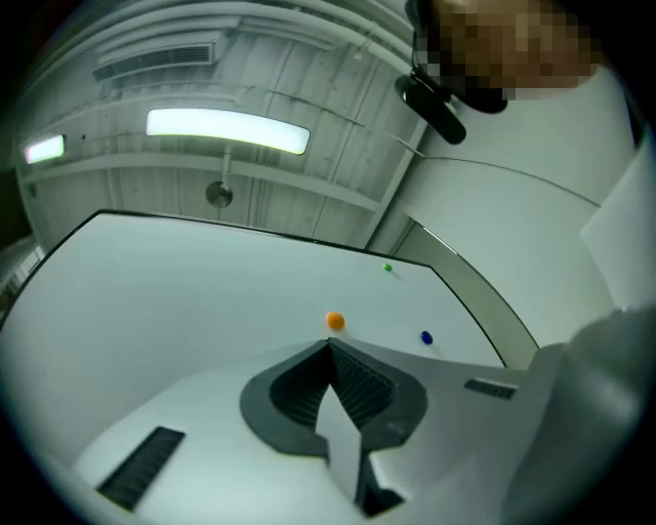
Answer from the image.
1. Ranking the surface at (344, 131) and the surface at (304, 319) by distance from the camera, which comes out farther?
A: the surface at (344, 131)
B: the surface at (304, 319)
A
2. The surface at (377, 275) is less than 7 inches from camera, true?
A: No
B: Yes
A
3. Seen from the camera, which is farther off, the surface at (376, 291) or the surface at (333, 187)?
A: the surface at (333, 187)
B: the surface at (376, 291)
A
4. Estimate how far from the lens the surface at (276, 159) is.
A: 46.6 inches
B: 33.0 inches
A
